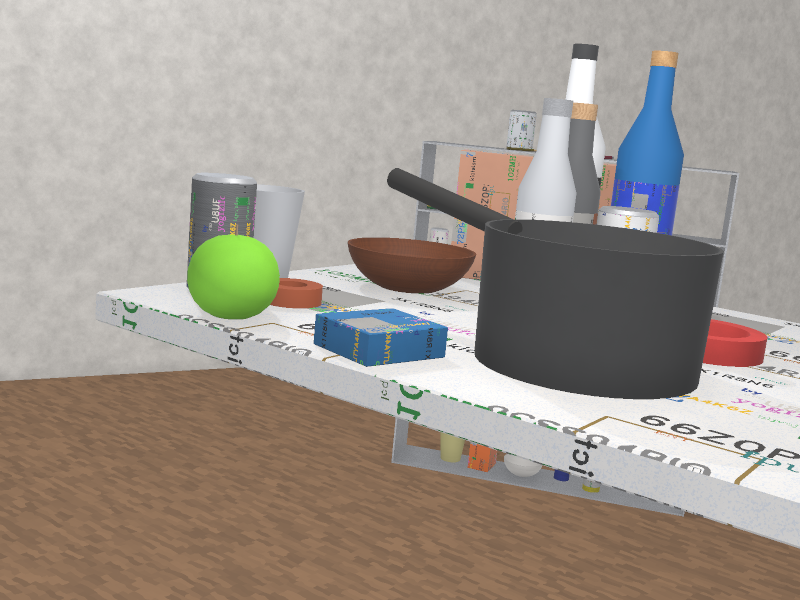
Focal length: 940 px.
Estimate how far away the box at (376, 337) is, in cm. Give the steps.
True size ≈ 11.3 cm
Opposite edges: (314, 342), (447, 332)
Size in the image = √((447 − 314)² + (342 − 332)²) = 133 px
Depth = focal length × true size ÷ size in the image = 940 × 11.3 ÷ 133 = 79.9 cm
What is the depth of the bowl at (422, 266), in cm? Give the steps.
True size ≈ 13.1 cm
Opposite edges: (353, 261), (467, 270)
Size in the image = √((467 − 353)² + (270 − 261)²) = 114 px
Depth = focal length × true size ÷ size in the image = 940 × 13.1 ÷ 114 = 108.0 cm
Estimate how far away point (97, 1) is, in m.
3.12
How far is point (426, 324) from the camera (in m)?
0.80
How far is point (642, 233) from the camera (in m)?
0.89
